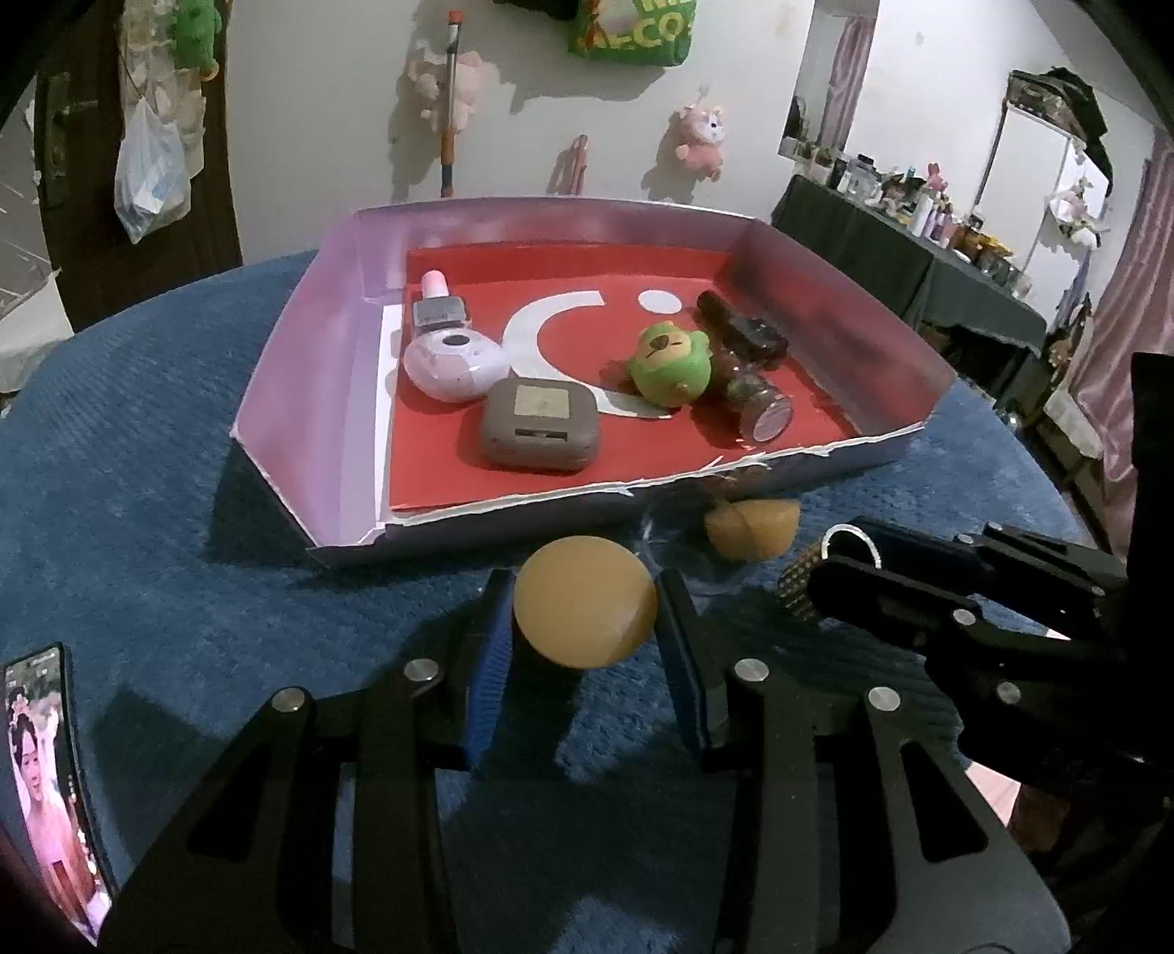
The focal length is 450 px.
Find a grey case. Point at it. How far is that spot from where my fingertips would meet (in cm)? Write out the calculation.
Where the fingertips would meet: pixel (581, 587), depth ~ 13.1 cm
Grey case: pixel (539, 425), depth ~ 17.5 cm
Forward = object depth - fingertip depth = 17.5 - 13.1 = 4.4 cm
Right of the fingertips ~ -1.6 cm
Down from the fingertips ~ -5.2 cm
Straight-line distance = sqrt(forward**2 + right**2 + down**2) = sqrt(4.4**2 + (-1.6)**2 + (-5.2)**2) = 7.0 cm
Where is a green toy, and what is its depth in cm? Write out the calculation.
Position in the image: (669, 366)
Opposite edges: (634, 354), (710, 379)
Size in pixels = sqrt((710 - 634)**2 + (379 - 354)**2) = 80 px
Physical size ~ 4.0 cm
Depth = focal length * physical size / size in pixels = 450 * 4.0 / 80 = 22.5 cm
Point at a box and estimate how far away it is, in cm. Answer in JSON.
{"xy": [308, 433], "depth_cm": 14.6}
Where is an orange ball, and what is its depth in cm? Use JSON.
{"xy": [583, 610], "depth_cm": 10.9}
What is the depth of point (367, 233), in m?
0.242
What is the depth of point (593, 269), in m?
0.310
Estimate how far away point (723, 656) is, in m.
0.082
